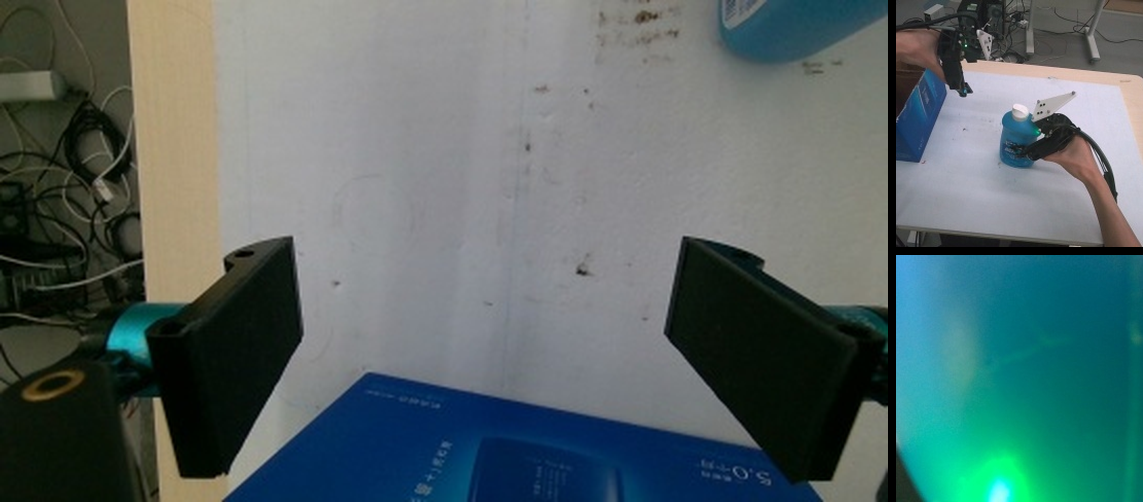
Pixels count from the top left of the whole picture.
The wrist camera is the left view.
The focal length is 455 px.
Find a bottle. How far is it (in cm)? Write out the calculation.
Location: (797, 25)
Edge pixels: (719, 31), (857, 31)
Span in the image = 857 - 719 = 138 px
True span: about 5.5 cm
Depth = focal length * true span / span in the image = 455 * 5.5 / 138 = 18.1 cm
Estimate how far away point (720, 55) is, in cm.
22.2
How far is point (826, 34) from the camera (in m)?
0.168
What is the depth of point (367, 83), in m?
0.272
